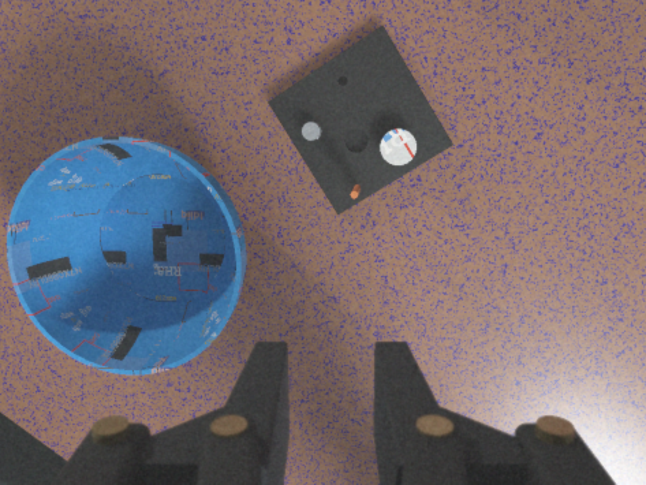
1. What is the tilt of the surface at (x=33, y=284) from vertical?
6°
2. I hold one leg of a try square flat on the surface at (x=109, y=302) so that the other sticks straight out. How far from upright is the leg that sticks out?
58°
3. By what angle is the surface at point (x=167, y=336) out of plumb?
23°
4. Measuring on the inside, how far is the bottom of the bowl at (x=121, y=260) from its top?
0.07 metres
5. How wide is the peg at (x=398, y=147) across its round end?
0.02 metres
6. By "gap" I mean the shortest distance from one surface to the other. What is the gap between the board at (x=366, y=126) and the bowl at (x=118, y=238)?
0.06 metres
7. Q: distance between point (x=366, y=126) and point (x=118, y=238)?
0.20 metres
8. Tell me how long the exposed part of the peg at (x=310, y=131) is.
0.01 metres
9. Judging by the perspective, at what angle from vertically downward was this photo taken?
13°
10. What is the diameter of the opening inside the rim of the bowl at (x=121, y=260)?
0.14 metres
